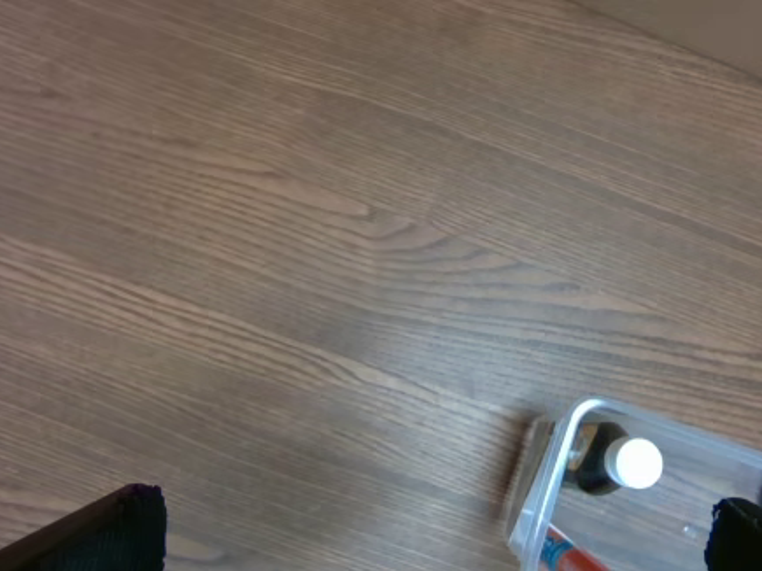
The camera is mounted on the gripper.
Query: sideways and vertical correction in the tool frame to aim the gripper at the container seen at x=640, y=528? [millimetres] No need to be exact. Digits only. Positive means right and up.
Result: 166, -282
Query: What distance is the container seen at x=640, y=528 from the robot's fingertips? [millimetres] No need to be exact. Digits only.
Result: 421
